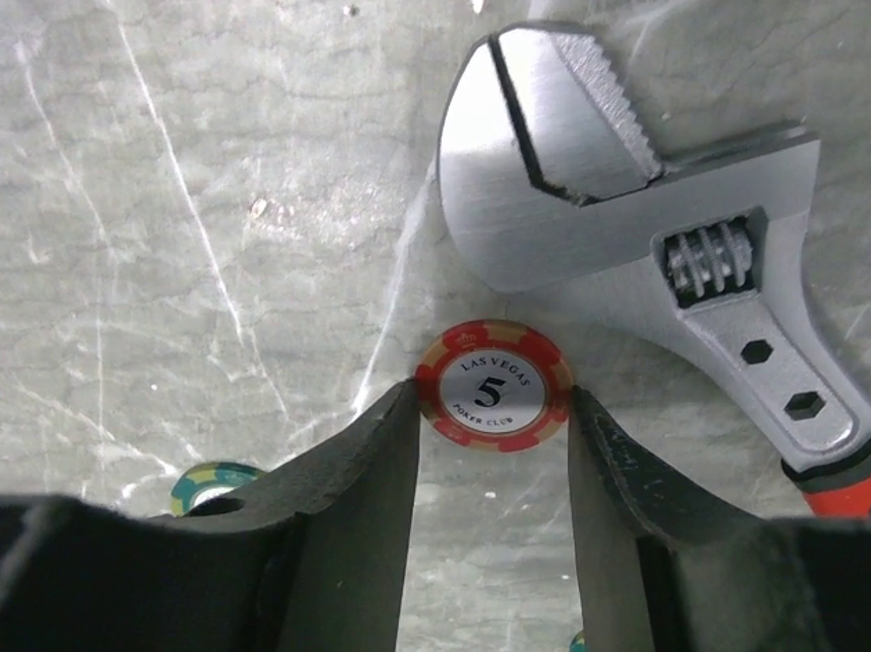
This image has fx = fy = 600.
Question: Sideways move to line up with the red-handled adjustable wrench at pixel <647, 242>, please.
Answer: 3.0 centimeters right

Question: Estimate the camera's range to the red-handled adjustable wrench at pixel <647, 242>.
Answer: approximately 11.2 centimeters

